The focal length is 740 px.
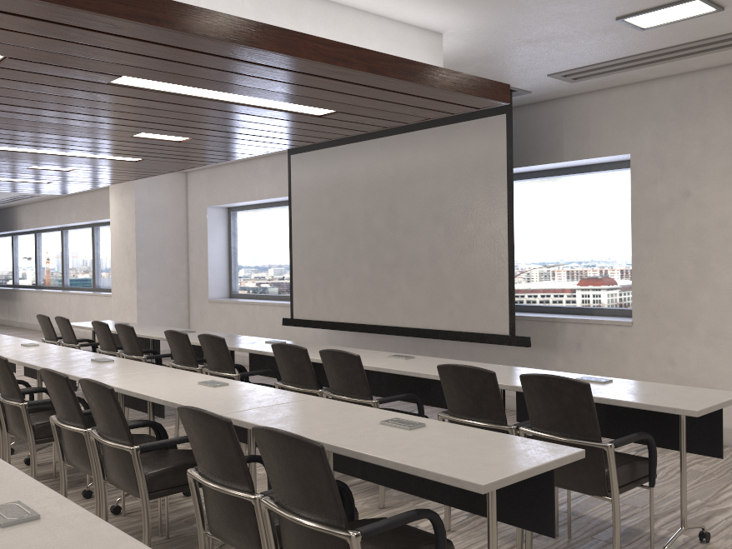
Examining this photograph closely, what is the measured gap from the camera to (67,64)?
3.68 meters

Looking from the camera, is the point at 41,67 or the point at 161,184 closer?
the point at 41,67

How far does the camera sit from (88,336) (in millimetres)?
14813

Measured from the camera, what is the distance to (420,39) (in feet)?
15.1

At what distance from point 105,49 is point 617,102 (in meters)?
4.42

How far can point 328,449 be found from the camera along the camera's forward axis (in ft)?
9.15

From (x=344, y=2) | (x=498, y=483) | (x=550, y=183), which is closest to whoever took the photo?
(x=498, y=483)

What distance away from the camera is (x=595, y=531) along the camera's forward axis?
395 cm

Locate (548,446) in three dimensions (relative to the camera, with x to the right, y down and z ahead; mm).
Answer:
(663, 625, 2683)

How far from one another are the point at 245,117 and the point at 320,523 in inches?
132

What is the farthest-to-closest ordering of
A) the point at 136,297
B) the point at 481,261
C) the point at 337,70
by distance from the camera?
the point at 136,297 > the point at 481,261 > the point at 337,70

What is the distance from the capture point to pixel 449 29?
4668 millimetres

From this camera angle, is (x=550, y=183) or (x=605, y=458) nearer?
(x=605, y=458)

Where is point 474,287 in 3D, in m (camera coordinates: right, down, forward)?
(0.99, 0.12, 6.68)

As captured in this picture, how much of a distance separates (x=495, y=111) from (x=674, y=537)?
400 cm

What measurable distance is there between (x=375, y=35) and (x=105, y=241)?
478 inches

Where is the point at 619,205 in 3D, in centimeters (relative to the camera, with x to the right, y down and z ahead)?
(233, -64, 674)

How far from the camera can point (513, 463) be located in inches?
97.0

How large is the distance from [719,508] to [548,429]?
1.57 m

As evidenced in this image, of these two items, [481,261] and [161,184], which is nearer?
[481,261]

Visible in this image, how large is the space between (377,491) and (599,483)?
5.73ft

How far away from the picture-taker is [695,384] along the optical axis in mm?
5839

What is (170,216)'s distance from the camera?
11632mm
